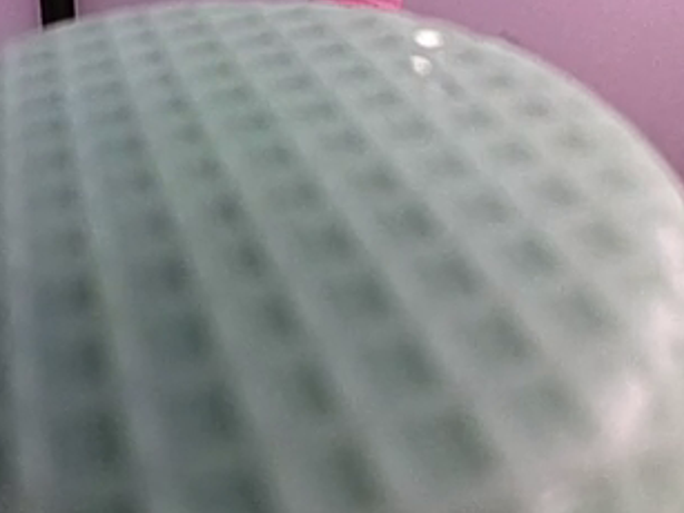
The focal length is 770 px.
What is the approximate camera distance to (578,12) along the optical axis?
0.690 metres

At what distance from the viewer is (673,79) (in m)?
0.687

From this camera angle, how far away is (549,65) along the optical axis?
71.6cm

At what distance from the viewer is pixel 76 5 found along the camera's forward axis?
0.823 m

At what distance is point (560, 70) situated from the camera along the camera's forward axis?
2.349 ft

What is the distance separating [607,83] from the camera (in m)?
0.708
